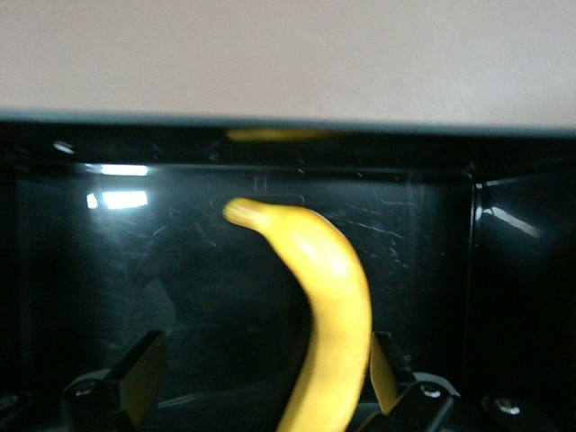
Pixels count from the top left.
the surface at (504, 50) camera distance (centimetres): 23.2
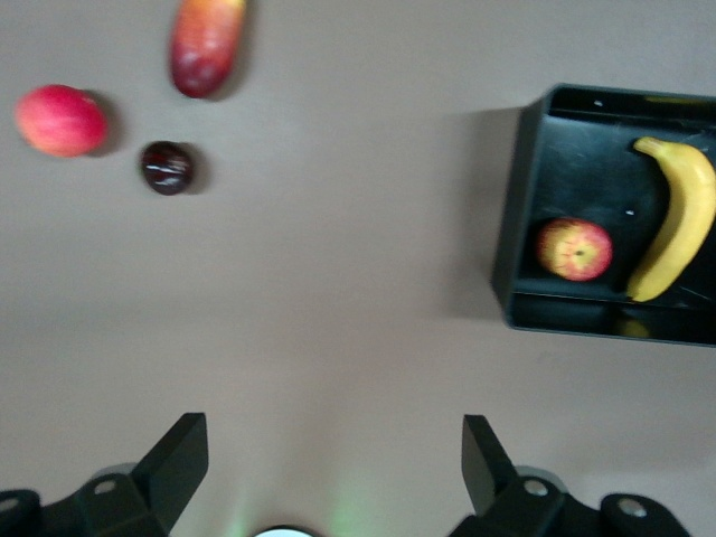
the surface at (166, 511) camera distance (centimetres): 12.4
